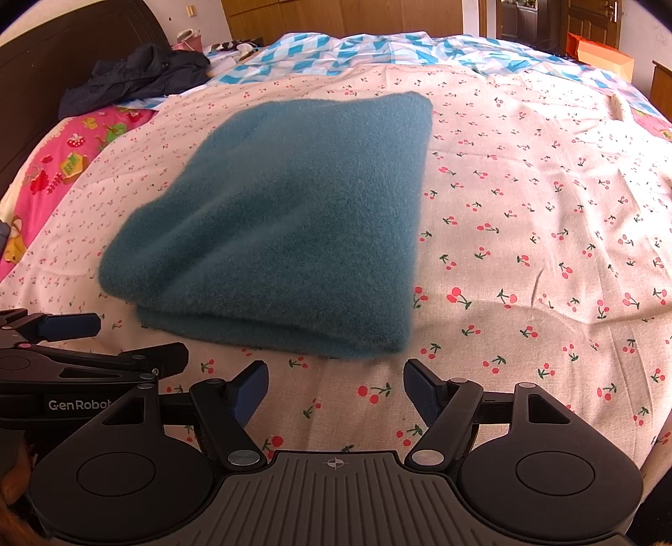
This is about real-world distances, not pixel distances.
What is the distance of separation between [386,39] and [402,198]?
3.193 feet

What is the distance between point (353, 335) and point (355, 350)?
0.019 m

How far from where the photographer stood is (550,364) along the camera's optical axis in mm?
150

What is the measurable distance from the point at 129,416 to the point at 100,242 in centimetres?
33.3

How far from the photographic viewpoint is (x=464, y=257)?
0.211m

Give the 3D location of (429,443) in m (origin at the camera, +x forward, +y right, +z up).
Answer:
(0.061, 0.020, -0.034)

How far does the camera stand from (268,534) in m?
0.037

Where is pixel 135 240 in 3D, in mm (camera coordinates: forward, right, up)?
(182, -140, 34)

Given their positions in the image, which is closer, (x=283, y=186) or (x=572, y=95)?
(x=283, y=186)

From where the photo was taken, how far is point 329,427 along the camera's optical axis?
6.18 inches

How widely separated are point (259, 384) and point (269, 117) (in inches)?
10.15

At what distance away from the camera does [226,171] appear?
0.692ft

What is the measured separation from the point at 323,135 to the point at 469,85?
1.064 ft

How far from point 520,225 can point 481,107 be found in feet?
0.797

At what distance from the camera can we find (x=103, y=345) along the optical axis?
0.638 feet

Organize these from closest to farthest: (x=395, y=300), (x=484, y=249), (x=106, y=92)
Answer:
(x=395, y=300) < (x=484, y=249) < (x=106, y=92)

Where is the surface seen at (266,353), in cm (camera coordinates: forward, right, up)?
(18.7, -4.4, -3.9)

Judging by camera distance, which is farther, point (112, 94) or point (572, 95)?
point (112, 94)

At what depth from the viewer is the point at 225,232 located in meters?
0.181

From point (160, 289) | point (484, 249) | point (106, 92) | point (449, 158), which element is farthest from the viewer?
point (106, 92)

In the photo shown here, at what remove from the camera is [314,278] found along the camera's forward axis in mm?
156

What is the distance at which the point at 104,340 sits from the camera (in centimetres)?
19.6

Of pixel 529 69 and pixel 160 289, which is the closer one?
pixel 160 289
